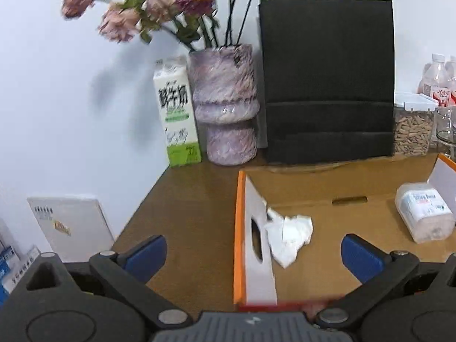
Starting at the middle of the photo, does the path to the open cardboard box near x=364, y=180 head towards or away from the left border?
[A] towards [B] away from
B
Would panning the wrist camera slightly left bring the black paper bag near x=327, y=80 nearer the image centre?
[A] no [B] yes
A
